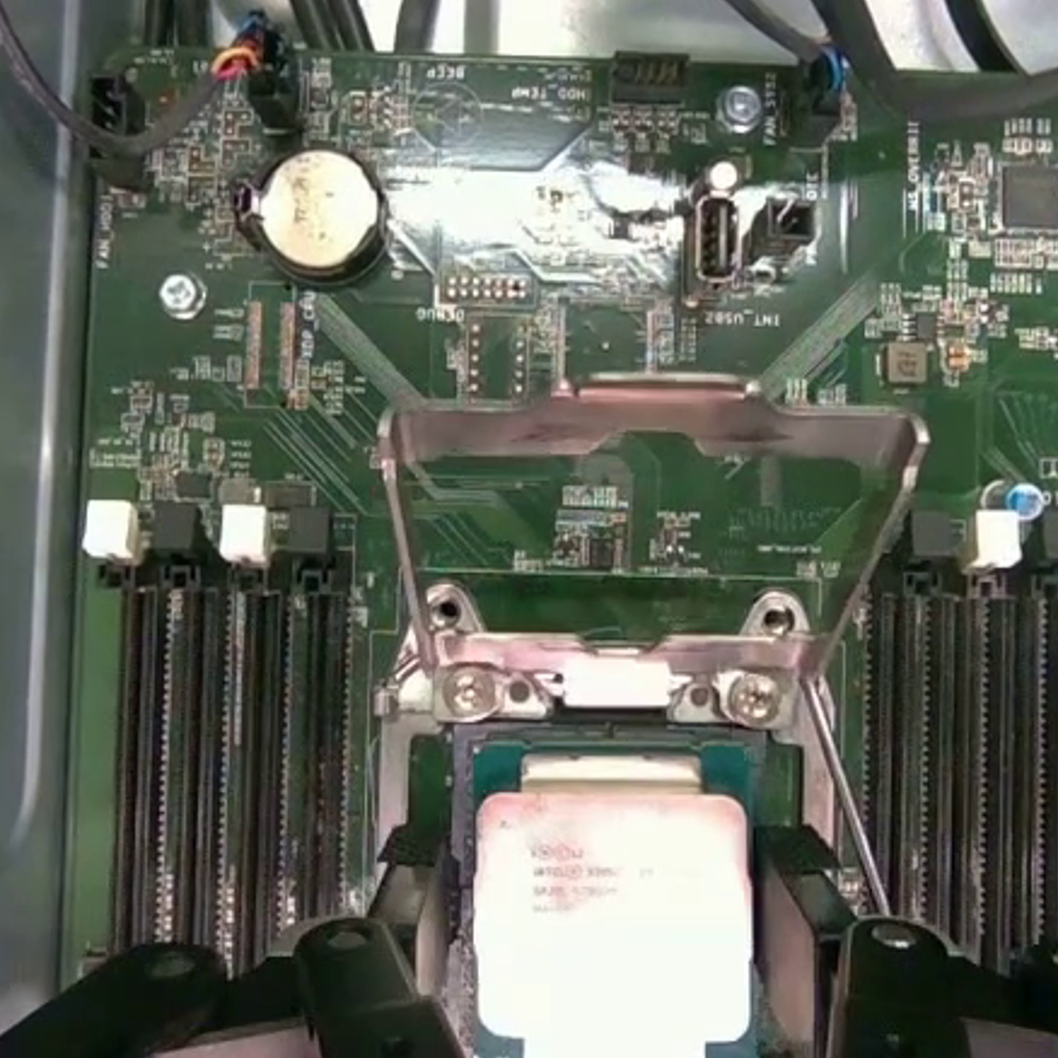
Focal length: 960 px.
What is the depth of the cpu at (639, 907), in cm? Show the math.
True size ≈ 4.2 cm
Endpoints: (472, 907), (752, 907)
Size in pixels = 752 - 472 = 280 px
Depth = focal length · true size / size in pixels = 960 · 4.2 / 280 = 14.4 cm
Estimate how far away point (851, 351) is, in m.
0.17
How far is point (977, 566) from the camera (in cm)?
14.7
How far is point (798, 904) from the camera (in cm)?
12.0
